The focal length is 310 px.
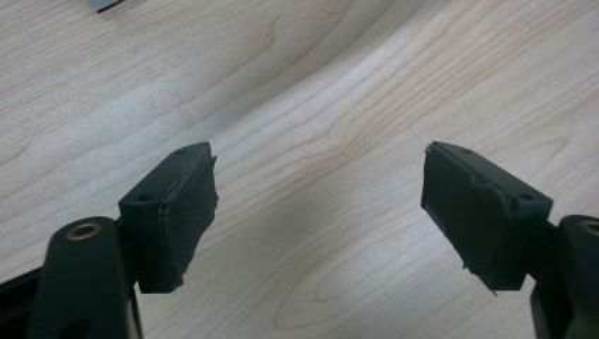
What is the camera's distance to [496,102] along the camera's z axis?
16.1 cm

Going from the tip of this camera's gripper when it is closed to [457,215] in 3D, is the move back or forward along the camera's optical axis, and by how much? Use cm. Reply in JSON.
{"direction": "back", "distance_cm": 2.0}

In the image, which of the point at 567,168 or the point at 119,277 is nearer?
the point at 119,277

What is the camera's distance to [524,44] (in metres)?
0.168

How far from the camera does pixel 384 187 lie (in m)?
0.150

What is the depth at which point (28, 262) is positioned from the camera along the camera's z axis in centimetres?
13.5

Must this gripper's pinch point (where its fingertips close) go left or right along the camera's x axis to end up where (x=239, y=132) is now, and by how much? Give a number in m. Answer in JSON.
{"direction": "left", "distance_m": 0.034}

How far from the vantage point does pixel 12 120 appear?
0.471 ft

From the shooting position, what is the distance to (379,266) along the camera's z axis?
0.473 ft

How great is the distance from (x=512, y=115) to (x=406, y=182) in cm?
7.0

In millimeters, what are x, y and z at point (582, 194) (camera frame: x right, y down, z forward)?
(145, 13, 156)

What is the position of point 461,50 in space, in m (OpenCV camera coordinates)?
(0.087, -0.065, 0.165)

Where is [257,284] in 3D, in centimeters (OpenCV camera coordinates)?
(-1.9, 5.2, 13.9)

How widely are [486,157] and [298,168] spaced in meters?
0.097

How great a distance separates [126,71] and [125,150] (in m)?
0.040

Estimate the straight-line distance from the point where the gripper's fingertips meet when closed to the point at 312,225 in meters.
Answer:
0.049

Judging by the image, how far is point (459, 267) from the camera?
146 mm

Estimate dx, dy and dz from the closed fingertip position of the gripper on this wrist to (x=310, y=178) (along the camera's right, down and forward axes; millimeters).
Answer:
(0, 9, 41)

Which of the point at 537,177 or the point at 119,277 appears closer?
the point at 119,277

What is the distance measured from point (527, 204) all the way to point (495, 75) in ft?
0.410

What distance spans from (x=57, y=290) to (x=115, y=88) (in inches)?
4.83

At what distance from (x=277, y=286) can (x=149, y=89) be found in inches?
4.45

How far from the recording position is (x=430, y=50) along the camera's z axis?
0.164m

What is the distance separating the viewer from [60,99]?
147 mm

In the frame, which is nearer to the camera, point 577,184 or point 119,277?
point 119,277
